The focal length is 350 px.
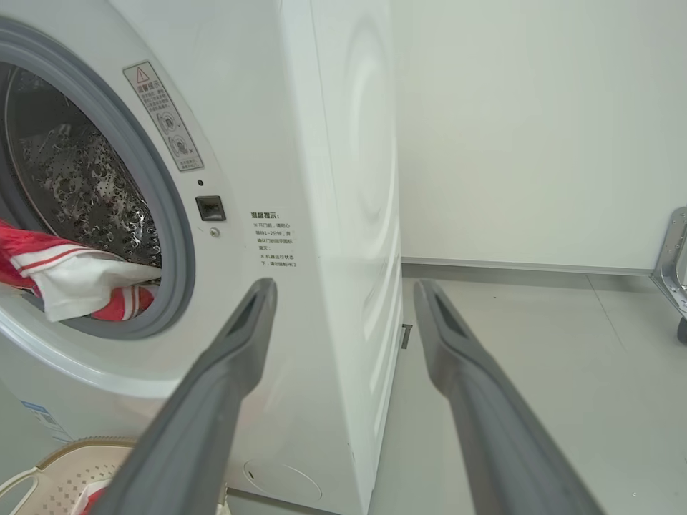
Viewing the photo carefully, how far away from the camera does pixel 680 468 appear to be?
1.638ft

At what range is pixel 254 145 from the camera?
0.24 m

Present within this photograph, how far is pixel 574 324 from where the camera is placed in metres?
0.80

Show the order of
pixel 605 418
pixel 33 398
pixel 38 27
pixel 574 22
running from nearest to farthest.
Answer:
pixel 38 27
pixel 33 398
pixel 605 418
pixel 574 22

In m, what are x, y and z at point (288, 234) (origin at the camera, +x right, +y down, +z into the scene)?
(-0.043, -0.017, 0.262)

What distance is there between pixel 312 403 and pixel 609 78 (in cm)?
79.2

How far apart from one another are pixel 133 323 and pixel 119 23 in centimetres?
29.0

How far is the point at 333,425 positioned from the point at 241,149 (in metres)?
0.29

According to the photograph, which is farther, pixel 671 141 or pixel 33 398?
pixel 671 141

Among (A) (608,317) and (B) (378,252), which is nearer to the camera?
(B) (378,252)

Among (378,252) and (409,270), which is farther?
(409,270)

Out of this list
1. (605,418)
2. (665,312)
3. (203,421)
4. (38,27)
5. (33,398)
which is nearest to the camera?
(203,421)

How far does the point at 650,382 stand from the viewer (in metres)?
0.64

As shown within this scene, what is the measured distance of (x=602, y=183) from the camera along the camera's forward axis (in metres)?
0.77

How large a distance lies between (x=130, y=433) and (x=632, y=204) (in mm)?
1049

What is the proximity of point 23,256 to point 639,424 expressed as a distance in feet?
2.81

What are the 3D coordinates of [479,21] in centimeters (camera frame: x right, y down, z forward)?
(25.4, -44.5, 69.6)

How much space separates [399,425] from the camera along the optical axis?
61.1 centimetres

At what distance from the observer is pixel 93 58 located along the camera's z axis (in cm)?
25.6

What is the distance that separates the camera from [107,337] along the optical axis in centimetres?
41.1

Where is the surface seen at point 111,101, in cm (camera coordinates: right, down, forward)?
(-18.1, -12.1, 26.9)

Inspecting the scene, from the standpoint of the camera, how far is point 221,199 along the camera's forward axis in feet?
0.93

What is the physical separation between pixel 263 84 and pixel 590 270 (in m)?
0.92
